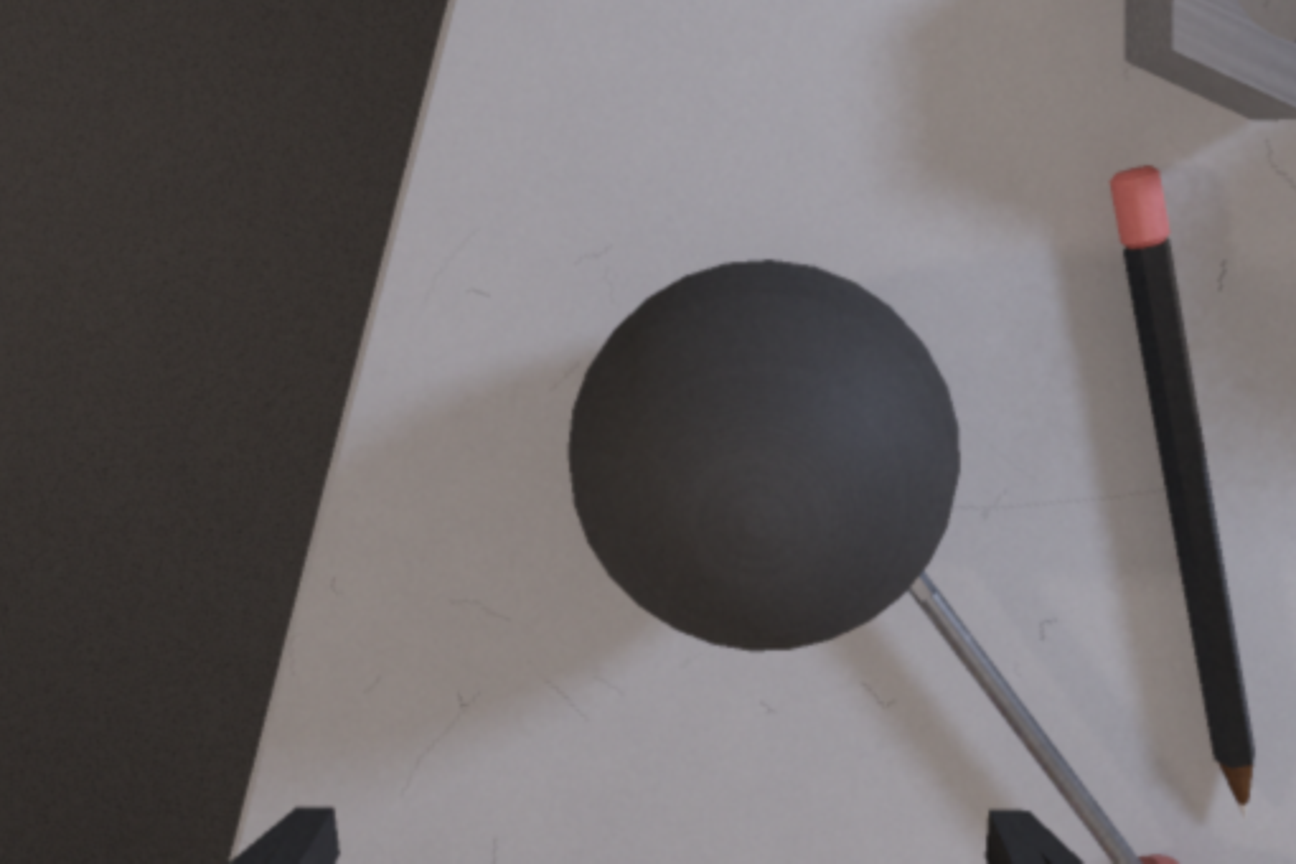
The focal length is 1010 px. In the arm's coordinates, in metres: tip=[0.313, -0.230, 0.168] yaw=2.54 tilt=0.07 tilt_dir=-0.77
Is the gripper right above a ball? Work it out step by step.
Ball: pixel (763, 456)
Going straight down, the gripper lands at: (707, 550)
Offset right in the picture: about 0.011 m
Offset up in the picture: about 0.035 m
Picture right, in the arm's axes = (cos(yaw), sin(yaw)) = (cos(2.54), sin(2.54)) = (-0.824, 0.566)
Picture up, in the arm's axes = (-sin(yaw), cos(yaw)) = (-0.566, -0.824)
Move = offset right * picture right + offset up * picture up = 0.011 * (-0.824, 0.566) + 0.035 * (-0.566, -0.824) = (-0.029, -0.023) m
Goal = tip + move = (0.313, -0.230) + (-0.029, -0.023) = (0.284, -0.253) m
Length of the move = sqrt((-0.029)^2 + (-0.023)^2) = 0.037 m
Lined up (within 0.02 m)? 0.037 >= 0.02, so no
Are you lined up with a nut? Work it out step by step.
Nut: pixel (1266, 72)
Going straight down, the gripper lands at: (707, 550)
Offset right in the picture: about 0.079 m
Offset up in the picture: about 0.080 m
Picture right, in the arm's axes = (cos(yaw), sin(yaw)) = (cos(2.54), sin(2.54)) = (-0.824, 0.566)
Picture up, in the arm's axes = (-sin(yaw), cos(yaw)) = (-0.566, -0.824)
Move = offset right * picture right + offset up * picture up = 0.079 * (-0.824, 0.566) + 0.080 * (-0.566, -0.824) = (-0.110, -0.021) m
Goal = tip + move = (0.313, -0.230) + (-0.110, -0.021) = (0.203, -0.251) m
Length of the move = sqrt((-0.110)^2 + (-0.021)^2) = 0.112 m
Lined up (within 0.02 m)? 0.112 >= 0.02, so no
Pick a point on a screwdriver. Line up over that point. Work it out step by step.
Screwdriver: pixel (1025, 725)
Going straight down, the gripper lands at: (707, 550)
Offset right in the picture: about 0.055 m
Offset up in the picture: about -0.028 m
Picture right, in the arm's axes = (cos(yaw), sin(yaw)) = (cos(2.54), sin(2.54)) = (-0.824, 0.566)
Picture up, in the arm's axes = (-sin(yaw), cos(yaw)) = (-0.566, -0.824)
Move = offset right * picture right + offset up * picture up = 0.055 * (-0.824, 0.566) + (-0.028) * (-0.566, -0.824) = (-0.029, 0.054) m
Goal = tip + move = (0.313, -0.230) + (-0.029, 0.054) = (0.284, -0.176) m
Length of the move = sqrt((-0.029)^2 + 0.054^2) = 0.061 m
Lined up to begin with (within 0.02 m)? 0.061 >= 0.02, so no
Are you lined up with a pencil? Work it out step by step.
Pencil: pixel (1185, 468)
Going straight down, the gripper lands at: (707, 550)
Offset right in the picture: about 0.079 m
Offset up in the picture: about 0.019 m
Picture right, in the arm's axes = (cos(yaw), sin(yaw)) = (cos(2.54), sin(2.54)) = (-0.824, 0.566)
Picture up, in the arm's axes = (-sin(yaw), cos(yaw)) = (-0.566, -0.824)
Move = offset right * picture right + offset up * picture up = 0.079 * (-0.824, 0.566) + 0.019 * (-0.566, -0.824) = (-0.076, 0.029) m
Goal = tip + move = (0.313, -0.230) + (-0.076, 0.029) = (0.237, -0.201) m
Length of the move = sqrt((-0.076)^2 + 0.029^2) = 0.081 m
Lined up (within 0.02 m)? 0.081 >= 0.02, so no
